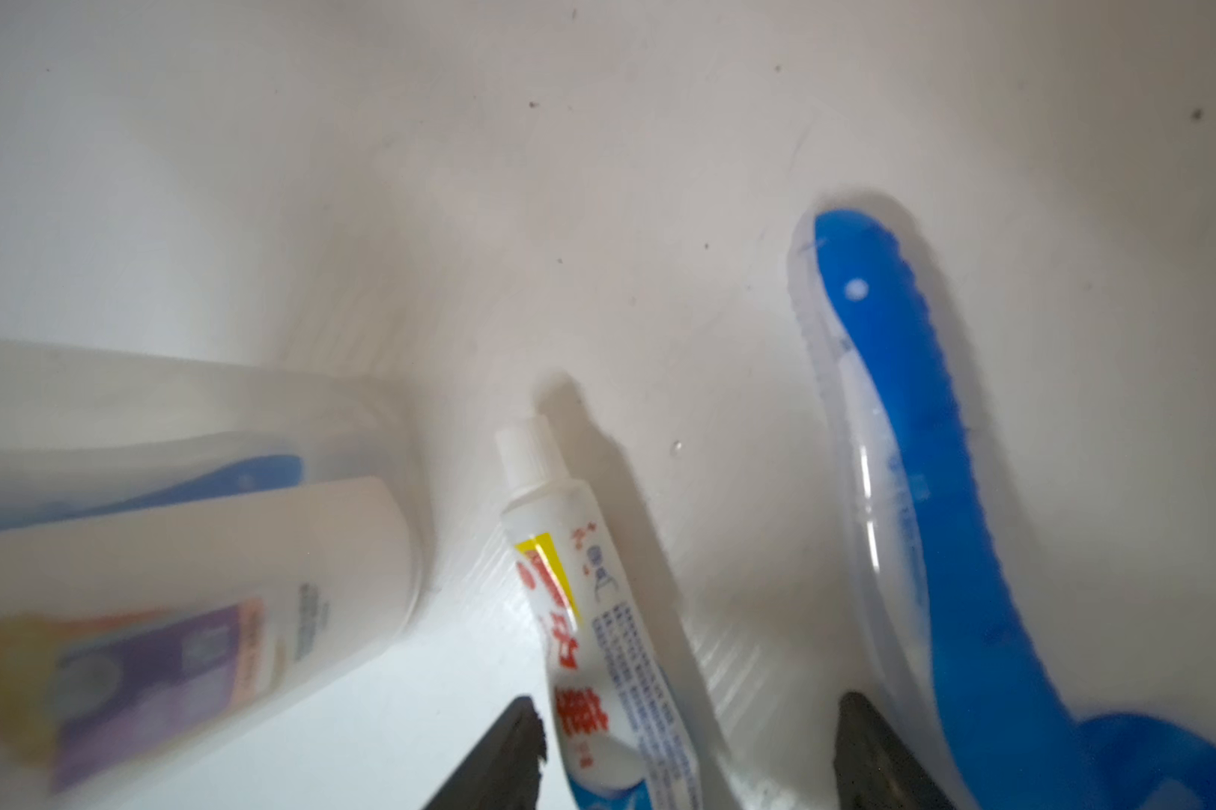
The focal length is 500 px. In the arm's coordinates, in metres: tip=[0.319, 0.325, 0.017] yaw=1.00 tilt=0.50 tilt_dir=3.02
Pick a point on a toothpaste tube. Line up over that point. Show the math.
Toothpaste tube: pixel (603, 622)
Where the gripper would land: (684, 726)
Gap right in the image ≈ -0.015 m
Gap up in the image ≈ 0.019 m
Image right, in the arm's axes = (cos(yaw), sin(yaw)) = (cos(1.00), sin(1.00)) = (0.540, 0.841)
Image up, in the arm's axes = (-sin(yaw), cos(yaw)) = (-0.841, 0.540)
Move = gap right * image right + gap up * image up = -0.015 * (0.540, 0.841) + 0.019 * (-0.841, 0.540) = (-0.024, -0.002) m
Target = tip + move = (0.319, 0.325) + (-0.024, -0.002) = (0.295, 0.323) m
Length of the move = sqrt((-0.024)^2 + (-0.002)^2) = 0.024 m
Already lined up (within 0.02 m)? 0.024 >= 0.02, so no
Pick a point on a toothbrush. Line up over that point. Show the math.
Toothbrush: pixel (930, 466)
Where the gripper would land: (684, 726)
Gap right in the image ≈ 0.042 m
Gap up in the image ≈ 0.047 m
Image right, in the arm's axes = (cos(yaw), sin(yaw)) = (cos(1.00), sin(1.00)) = (0.540, 0.841)
Image up, in the arm's axes = (-sin(yaw), cos(yaw)) = (-0.841, 0.540)
Move = gap right * image right + gap up * image up = 0.042 * (0.540, 0.841) + 0.047 * (-0.841, 0.540) = (-0.017, 0.061) m
Target = tip + move = (0.319, 0.325) + (-0.017, 0.061) = (0.302, 0.386) m
Length of the move = sqrt((-0.017)^2 + 0.061^2) = 0.063 m
Already lined up (within 0.02 m)? 0.063 >= 0.02, so no
